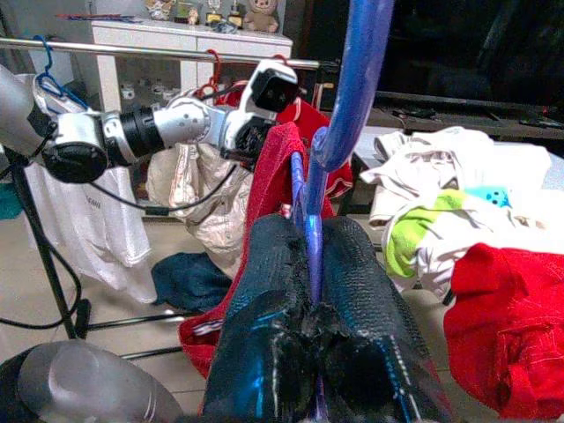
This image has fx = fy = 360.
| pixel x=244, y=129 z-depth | 39.5 cm |
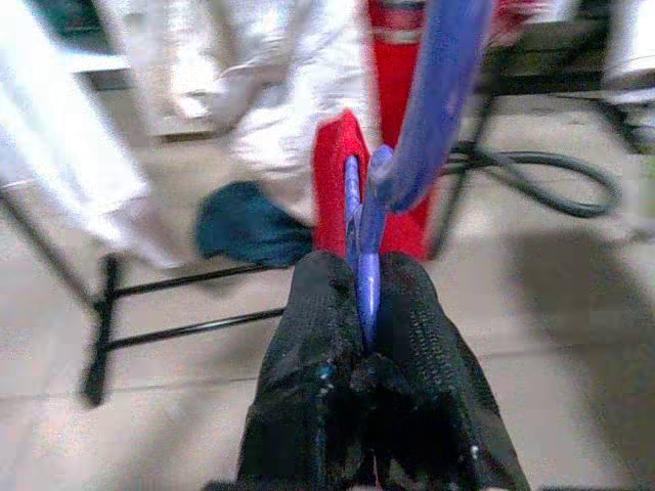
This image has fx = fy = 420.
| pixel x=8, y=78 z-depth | 46.0 cm |
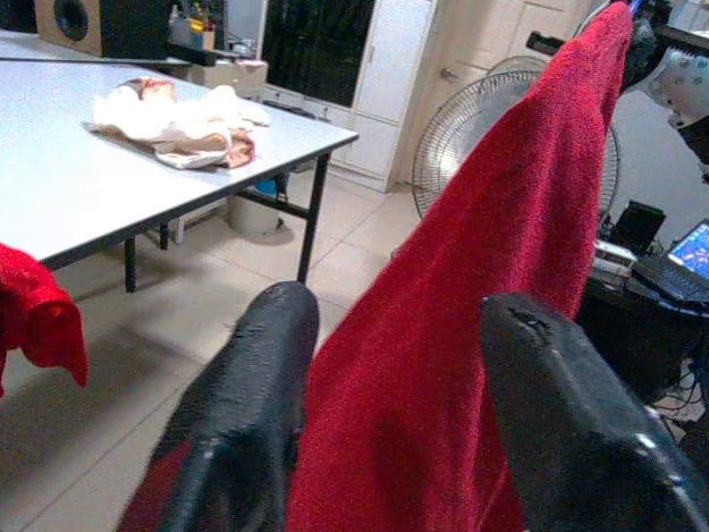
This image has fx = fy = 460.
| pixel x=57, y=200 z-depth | 47.8 cm |
